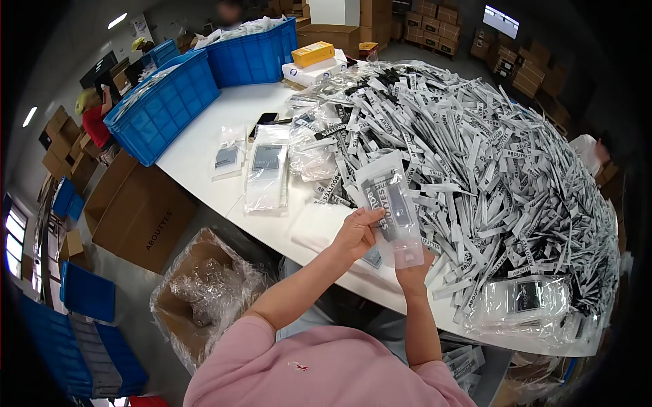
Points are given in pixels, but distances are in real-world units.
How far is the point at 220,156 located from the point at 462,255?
83.3 cm

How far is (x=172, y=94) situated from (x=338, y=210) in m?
0.960

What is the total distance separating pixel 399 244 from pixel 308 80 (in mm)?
868

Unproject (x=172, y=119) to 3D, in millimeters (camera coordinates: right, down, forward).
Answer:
(-754, -421, 786)

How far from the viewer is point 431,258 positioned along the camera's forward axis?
1.065ft

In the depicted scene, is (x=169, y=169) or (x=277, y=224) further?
(x=169, y=169)

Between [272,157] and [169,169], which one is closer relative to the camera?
[272,157]

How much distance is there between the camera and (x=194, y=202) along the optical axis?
50.94 inches

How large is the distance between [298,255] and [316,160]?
264 millimetres

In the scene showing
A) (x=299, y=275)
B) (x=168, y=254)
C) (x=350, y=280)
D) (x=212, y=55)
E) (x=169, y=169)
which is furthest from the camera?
(x=168, y=254)

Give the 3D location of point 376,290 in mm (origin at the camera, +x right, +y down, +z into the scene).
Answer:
(131, 214, 466)

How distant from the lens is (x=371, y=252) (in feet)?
1.560

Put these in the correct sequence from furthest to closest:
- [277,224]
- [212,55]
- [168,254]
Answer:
[168,254]
[212,55]
[277,224]

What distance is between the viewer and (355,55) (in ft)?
6.763

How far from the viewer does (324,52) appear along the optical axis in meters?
0.851

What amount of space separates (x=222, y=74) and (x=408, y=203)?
4.083 ft

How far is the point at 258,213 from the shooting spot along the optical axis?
1.898ft

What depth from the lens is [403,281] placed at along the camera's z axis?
0.341 metres

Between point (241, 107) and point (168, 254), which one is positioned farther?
point (168, 254)

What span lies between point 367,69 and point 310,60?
0.922 ft

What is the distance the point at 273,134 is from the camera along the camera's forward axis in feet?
2.234

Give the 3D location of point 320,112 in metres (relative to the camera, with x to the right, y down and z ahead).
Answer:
(-0.008, -0.282, 0.613)

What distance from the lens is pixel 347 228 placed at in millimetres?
356
